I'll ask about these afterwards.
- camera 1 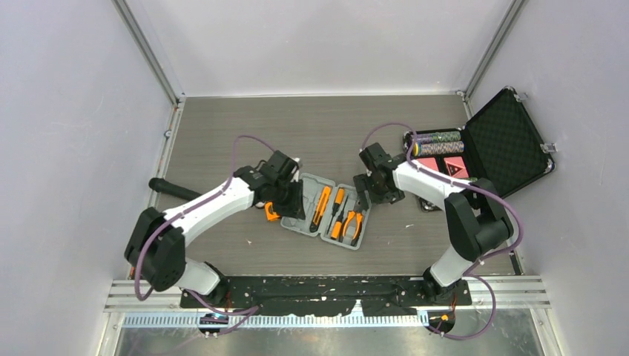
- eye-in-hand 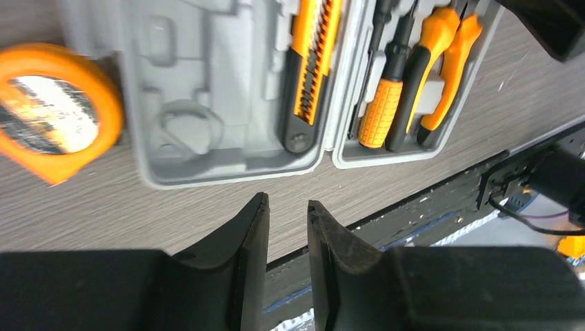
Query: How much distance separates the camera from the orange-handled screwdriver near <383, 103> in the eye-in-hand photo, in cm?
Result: About 21.7 centimetres
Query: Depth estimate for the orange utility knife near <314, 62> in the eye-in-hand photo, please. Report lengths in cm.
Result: About 18.2 centimetres
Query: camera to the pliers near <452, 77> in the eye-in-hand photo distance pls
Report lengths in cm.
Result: About 23.3 centimetres
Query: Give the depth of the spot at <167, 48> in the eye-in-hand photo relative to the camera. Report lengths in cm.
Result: About 15.4 centimetres
